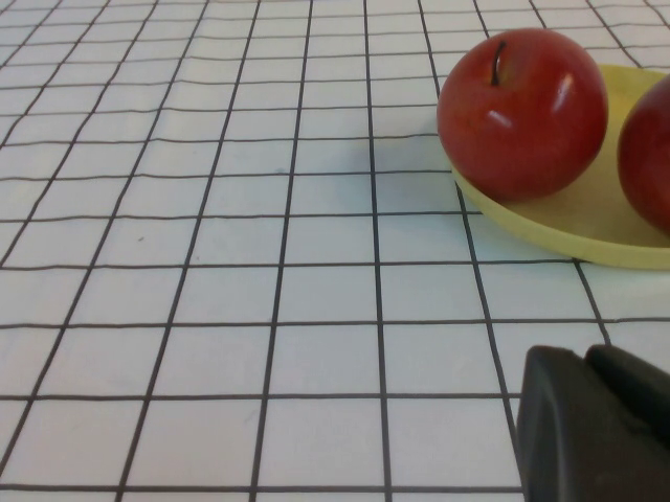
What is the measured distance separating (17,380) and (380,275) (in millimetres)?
170

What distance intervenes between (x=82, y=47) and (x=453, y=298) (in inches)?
16.09

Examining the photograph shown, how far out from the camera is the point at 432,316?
0.943 ft

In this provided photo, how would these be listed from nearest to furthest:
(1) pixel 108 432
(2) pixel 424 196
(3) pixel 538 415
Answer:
(3) pixel 538 415 → (1) pixel 108 432 → (2) pixel 424 196

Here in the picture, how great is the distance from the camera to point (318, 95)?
17.71 inches

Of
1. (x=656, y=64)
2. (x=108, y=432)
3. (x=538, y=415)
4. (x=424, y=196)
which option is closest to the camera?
(x=538, y=415)

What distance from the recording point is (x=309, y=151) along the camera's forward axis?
39.8 centimetres

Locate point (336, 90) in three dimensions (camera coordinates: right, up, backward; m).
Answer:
(0.004, 0.121, -0.453)

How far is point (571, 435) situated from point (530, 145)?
23.7 cm

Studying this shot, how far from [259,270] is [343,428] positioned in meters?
0.102

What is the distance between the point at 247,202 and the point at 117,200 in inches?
2.99

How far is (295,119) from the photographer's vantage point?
42.7cm

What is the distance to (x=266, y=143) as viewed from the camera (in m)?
0.407

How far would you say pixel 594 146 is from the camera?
303 millimetres

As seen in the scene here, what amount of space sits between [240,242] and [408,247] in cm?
8.9

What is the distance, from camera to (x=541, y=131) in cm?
29.1

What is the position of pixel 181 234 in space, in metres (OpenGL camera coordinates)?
(-0.081, 0.014, -0.343)

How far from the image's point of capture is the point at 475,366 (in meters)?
0.265

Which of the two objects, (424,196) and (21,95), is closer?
(424,196)

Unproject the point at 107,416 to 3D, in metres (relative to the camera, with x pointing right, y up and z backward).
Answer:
(-0.092, -0.064, -0.260)

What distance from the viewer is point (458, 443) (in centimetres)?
23.9

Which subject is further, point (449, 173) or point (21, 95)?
point (21, 95)

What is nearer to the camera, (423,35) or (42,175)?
(42,175)
